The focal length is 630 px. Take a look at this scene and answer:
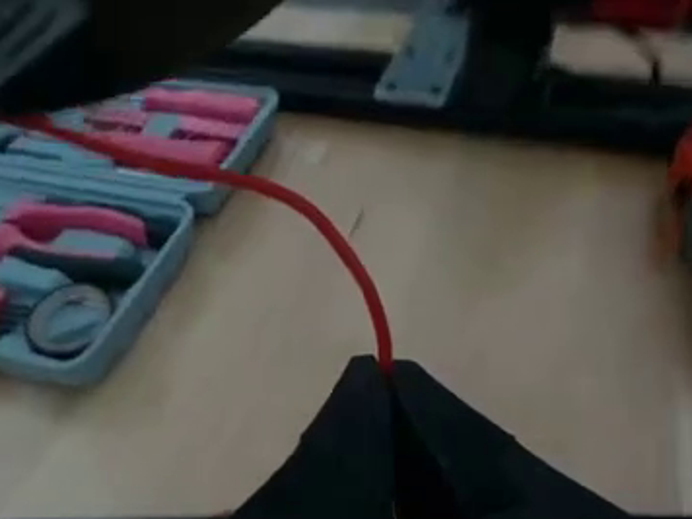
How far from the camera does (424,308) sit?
0.322m

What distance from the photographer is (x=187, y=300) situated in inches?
13.14

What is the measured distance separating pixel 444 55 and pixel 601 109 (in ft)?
0.389

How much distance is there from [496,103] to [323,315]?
0.649ft

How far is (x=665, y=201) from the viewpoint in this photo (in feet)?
1.227

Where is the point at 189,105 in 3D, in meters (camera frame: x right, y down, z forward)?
(-0.109, -0.107, 0.441)

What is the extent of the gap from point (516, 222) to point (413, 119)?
11.6cm

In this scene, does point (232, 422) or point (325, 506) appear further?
point (232, 422)

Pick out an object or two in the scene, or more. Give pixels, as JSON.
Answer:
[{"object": "red cord", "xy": [311, 210]}]

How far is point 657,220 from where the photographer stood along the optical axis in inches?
14.27

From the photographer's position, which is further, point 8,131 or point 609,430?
point 8,131

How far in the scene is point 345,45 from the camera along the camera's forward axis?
1.706ft

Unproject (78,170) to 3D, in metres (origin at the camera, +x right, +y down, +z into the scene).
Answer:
(-0.167, -0.056, 0.393)

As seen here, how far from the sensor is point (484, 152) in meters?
0.421

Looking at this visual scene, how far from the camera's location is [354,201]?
0.389m

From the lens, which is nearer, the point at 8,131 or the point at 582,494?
the point at 582,494

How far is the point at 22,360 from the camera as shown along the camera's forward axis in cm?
28.0

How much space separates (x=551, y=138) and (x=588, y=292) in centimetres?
13.5
